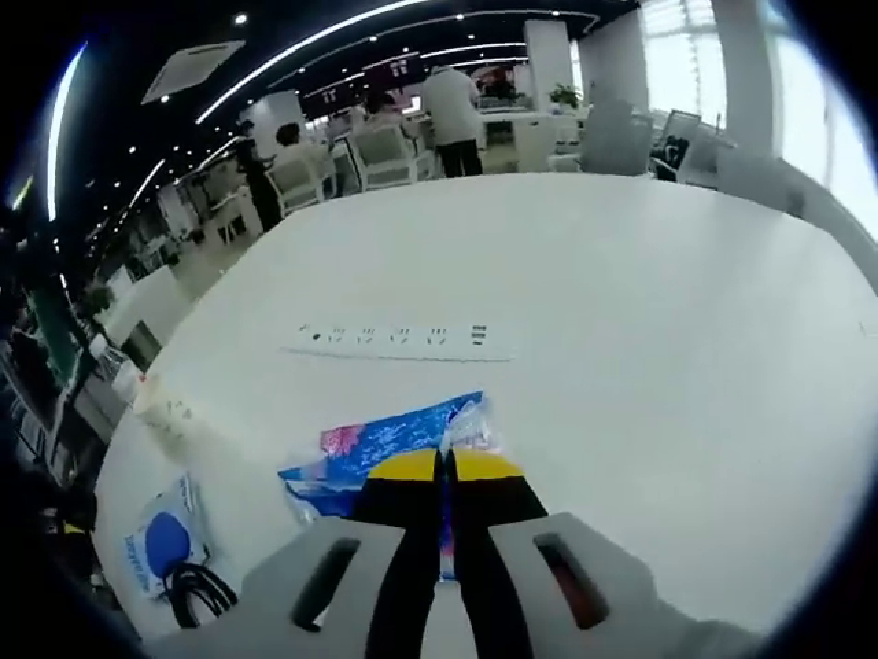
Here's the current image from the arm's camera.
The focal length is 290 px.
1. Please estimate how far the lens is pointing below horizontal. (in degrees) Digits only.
43
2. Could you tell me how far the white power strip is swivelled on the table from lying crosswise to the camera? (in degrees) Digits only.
13
